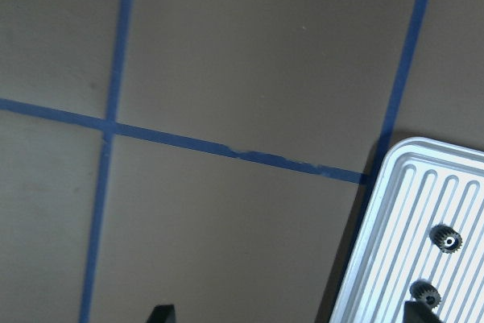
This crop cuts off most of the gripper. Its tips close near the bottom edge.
Question: What is the remaining forward travel for the fingers to reach the gear @ (444, 237)?
Answer: 174 mm

Question: Find: distance between gripper tips and the silver ridged tray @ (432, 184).
Answer: 230 mm

Question: Measure the sideways offset of the gear @ (444, 237) from the jaws.
Answer: right by 153 mm

